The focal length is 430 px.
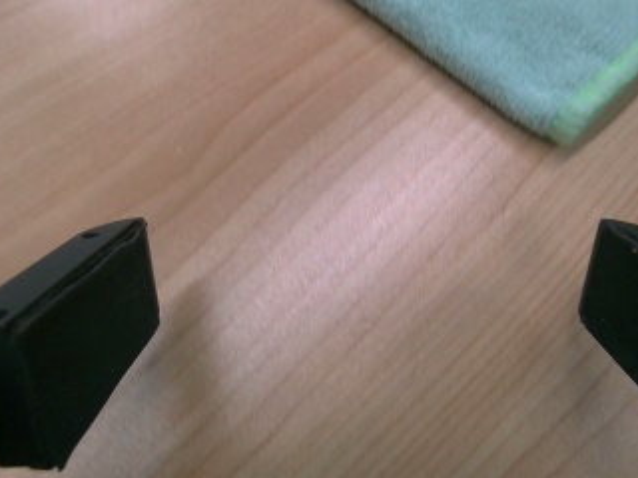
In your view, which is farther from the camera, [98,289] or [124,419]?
[124,419]

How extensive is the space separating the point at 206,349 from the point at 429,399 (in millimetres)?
53

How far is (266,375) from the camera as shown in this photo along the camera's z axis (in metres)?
0.10

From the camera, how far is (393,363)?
101 millimetres

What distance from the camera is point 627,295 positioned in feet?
0.24

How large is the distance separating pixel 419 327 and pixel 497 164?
54 millimetres

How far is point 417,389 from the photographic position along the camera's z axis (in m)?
0.10

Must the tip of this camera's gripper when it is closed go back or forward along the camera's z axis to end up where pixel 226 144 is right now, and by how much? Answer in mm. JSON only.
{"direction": "forward", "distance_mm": 19}

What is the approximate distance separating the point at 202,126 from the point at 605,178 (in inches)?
4.63

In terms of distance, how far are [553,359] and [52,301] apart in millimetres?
102

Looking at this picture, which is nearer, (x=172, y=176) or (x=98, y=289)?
(x=98, y=289)

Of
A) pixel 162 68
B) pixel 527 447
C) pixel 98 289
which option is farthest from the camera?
pixel 162 68

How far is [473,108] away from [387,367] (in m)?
0.08

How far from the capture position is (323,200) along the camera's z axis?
0.389ft

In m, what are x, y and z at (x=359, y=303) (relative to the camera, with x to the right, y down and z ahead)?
(0.010, 0.016, 0.107)

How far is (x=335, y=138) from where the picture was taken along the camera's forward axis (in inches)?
4.98

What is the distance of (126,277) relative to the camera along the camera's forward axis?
77 millimetres

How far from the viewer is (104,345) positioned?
72mm

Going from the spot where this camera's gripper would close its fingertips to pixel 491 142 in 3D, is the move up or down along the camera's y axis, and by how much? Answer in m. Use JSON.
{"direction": "up", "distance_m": 0.024}

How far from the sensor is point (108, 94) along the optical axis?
13.6cm

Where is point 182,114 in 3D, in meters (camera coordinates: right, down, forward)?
(-0.041, -0.037, 0.132)

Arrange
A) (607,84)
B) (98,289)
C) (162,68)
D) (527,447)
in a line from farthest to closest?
(162,68) > (607,84) > (527,447) > (98,289)

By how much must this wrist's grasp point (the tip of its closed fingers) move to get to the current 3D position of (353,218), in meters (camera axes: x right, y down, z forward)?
(-0.001, -0.001, 0.009)

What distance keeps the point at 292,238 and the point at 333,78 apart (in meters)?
0.06

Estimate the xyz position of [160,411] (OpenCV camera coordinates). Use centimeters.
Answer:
(-3.5, 3.9, 9.9)

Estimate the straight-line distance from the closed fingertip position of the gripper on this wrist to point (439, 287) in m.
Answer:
0.03

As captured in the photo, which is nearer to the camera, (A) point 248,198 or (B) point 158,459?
(B) point 158,459
